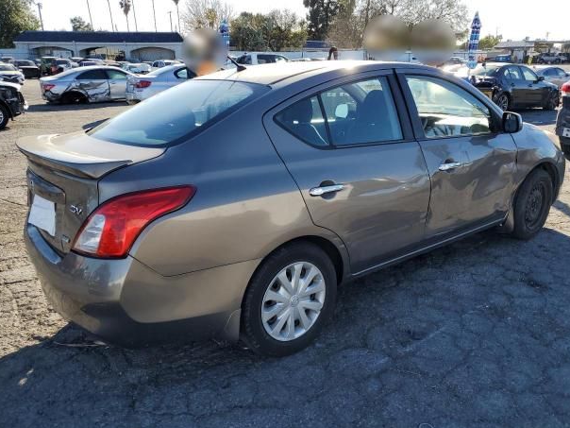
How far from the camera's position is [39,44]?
62.5 meters

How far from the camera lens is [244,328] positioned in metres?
2.51

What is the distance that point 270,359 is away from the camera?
107 inches

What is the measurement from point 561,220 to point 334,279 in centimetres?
346

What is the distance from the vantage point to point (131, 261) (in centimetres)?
207

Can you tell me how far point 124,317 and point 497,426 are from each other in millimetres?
1848

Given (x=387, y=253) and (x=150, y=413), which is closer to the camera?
(x=150, y=413)

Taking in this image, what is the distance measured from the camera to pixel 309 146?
2.62m

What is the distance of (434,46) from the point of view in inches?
406

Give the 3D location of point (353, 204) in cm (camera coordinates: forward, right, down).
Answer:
(274, 41, -6)

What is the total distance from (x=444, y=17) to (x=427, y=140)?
16065 mm

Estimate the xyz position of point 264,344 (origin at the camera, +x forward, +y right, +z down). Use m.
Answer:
(2.58, -0.11, 0.73)

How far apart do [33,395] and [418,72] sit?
123 inches

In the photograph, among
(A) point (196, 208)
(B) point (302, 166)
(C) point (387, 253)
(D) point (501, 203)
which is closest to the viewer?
(A) point (196, 208)

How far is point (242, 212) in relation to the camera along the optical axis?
228cm

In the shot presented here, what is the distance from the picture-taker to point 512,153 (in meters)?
3.83

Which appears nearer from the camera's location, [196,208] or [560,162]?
[196,208]

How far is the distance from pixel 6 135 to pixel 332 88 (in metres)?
9.95

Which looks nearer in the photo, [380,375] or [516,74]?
[380,375]

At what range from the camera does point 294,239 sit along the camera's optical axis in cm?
258

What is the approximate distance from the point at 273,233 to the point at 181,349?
102 centimetres

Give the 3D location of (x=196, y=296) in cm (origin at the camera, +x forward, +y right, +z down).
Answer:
(225, -43, 40)

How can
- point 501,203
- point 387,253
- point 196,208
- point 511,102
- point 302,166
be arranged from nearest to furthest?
point 196,208, point 302,166, point 387,253, point 501,203, point 511,102
